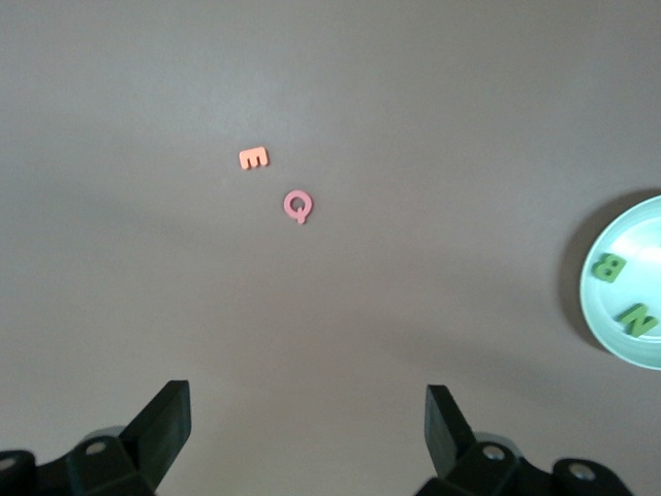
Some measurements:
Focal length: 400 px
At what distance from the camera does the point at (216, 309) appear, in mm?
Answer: 510 mm
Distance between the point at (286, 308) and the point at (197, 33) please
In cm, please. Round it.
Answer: 34 cm
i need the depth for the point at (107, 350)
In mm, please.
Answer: 536 mm
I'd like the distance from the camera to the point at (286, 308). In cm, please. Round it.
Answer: 50 cm
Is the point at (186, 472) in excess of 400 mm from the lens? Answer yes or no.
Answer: yes
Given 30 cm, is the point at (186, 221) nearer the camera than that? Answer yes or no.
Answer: no
